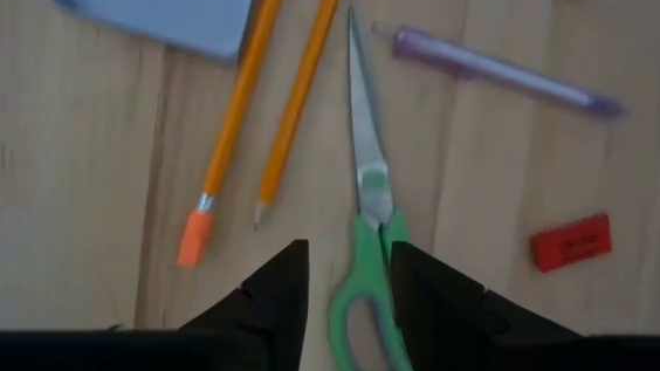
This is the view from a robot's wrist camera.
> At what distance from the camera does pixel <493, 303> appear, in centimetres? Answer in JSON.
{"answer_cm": 6.9}
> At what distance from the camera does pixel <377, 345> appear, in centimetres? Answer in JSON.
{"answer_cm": 19.1}
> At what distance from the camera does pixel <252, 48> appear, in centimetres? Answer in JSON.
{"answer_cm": 16.9}
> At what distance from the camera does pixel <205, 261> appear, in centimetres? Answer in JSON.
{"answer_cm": 17.2}
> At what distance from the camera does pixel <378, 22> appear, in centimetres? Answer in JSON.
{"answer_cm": 18.4}
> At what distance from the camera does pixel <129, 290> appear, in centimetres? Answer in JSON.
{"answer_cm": 16.5}
